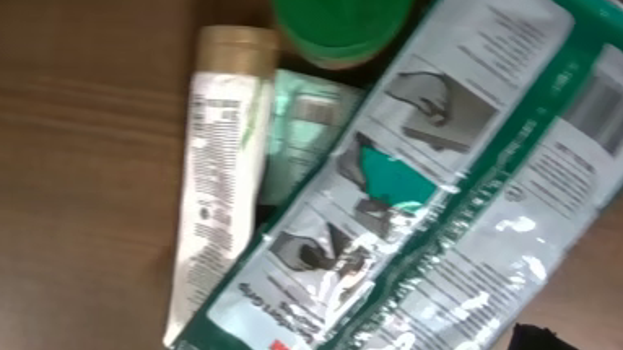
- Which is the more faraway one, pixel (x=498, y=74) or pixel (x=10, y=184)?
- pixel (x=10, y=184)
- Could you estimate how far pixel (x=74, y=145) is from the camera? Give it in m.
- 0.346 metres
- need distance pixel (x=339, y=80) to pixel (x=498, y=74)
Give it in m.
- 0.088 metres
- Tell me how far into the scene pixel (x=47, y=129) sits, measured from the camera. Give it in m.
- 0.347 metres
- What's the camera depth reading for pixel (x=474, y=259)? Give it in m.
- 0.289 metres
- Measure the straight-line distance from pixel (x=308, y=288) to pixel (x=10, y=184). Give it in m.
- 0.227 metres
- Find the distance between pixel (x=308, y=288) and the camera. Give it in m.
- 0.295 metres
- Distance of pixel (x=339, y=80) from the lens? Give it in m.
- 0.323 metres
